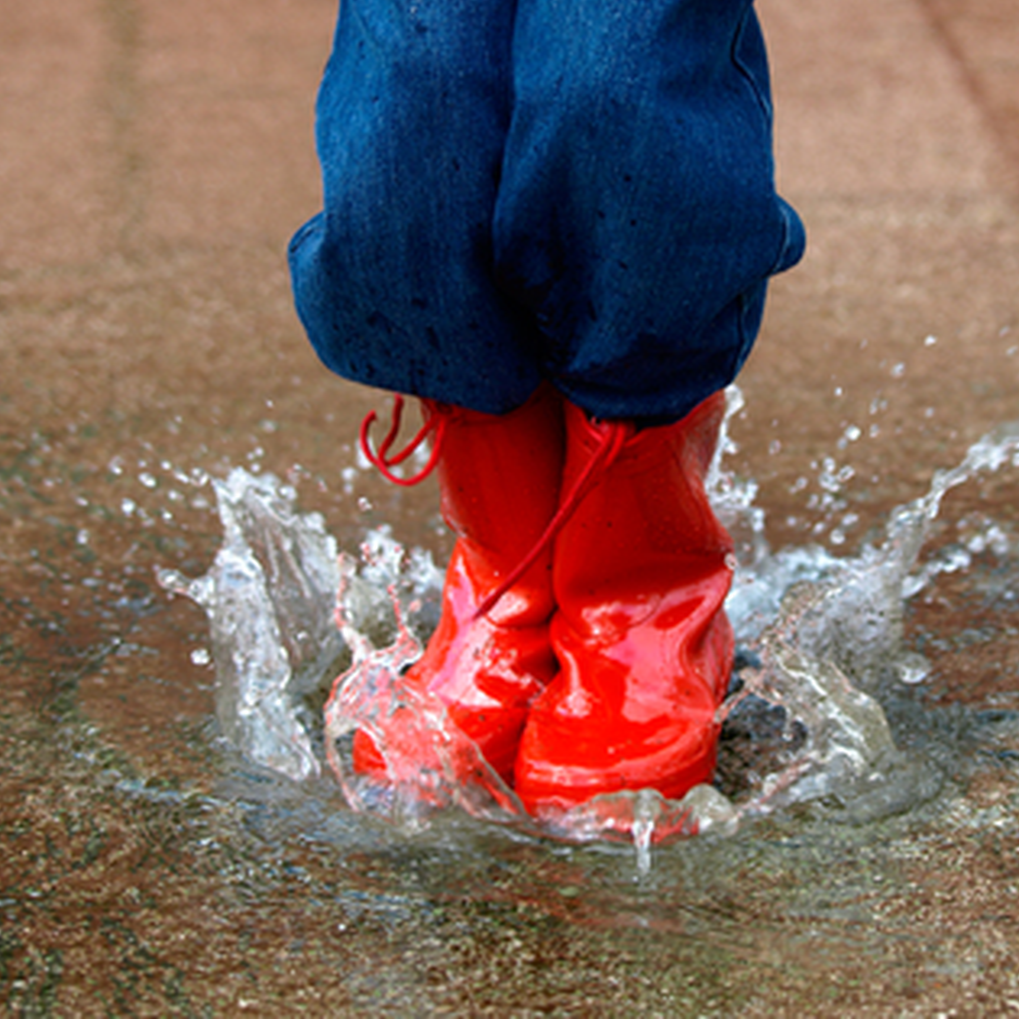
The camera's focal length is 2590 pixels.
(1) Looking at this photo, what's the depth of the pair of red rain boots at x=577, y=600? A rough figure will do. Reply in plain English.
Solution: The pair of red rain boots at x=577, y=600 sits about 108 cm away.
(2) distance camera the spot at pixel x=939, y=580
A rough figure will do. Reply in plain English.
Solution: 125 cm from the camera.
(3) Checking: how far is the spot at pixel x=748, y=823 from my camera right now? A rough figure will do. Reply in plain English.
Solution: Approximately 104 cm.
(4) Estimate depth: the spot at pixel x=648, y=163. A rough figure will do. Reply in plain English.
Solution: Depth: 99 cm.
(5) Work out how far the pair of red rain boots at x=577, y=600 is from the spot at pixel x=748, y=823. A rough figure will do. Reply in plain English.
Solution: It's about 12 cm.
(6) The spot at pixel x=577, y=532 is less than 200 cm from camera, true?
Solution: yes
